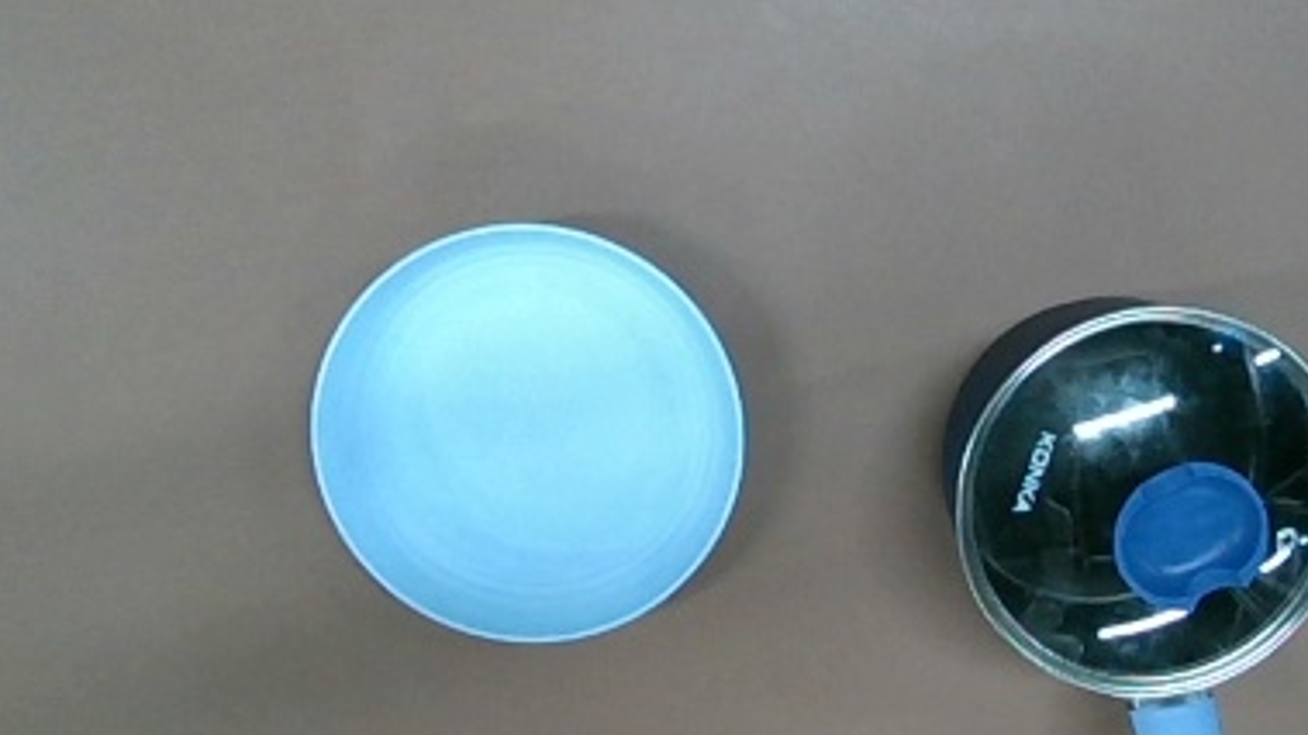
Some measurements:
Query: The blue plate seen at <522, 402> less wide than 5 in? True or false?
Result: False
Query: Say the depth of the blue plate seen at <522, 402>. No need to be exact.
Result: The blue plate seen at <522, 402> sits about 0.64 m away.
